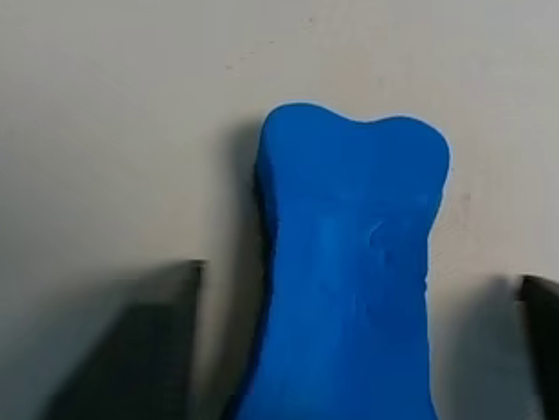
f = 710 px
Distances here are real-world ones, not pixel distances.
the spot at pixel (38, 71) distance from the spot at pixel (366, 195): 72 mm
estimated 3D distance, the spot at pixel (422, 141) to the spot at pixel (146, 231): 57 mm
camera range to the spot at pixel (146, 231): 143 mm
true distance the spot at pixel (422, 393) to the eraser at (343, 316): 19 mm
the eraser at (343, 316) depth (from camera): 119 mm
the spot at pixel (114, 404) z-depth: 85 mm
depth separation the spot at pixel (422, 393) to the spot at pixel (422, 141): 21 mm
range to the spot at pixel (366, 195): 130 mm
